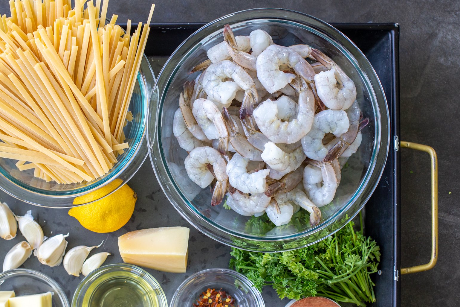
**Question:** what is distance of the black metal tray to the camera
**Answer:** About 0.579 meters

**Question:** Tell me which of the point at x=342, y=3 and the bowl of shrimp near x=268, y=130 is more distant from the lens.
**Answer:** The point at x=342, y=3

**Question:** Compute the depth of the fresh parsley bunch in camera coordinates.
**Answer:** About 0.553 meters

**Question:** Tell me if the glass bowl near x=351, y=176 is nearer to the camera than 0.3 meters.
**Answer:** Nope

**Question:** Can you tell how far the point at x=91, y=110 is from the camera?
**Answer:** About 0.472 meters

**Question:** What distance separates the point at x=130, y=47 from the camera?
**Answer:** About 0.479 meters

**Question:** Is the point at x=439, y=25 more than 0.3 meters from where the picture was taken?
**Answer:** Yep

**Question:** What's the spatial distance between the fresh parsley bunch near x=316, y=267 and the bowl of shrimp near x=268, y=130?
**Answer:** About 0.181 meters

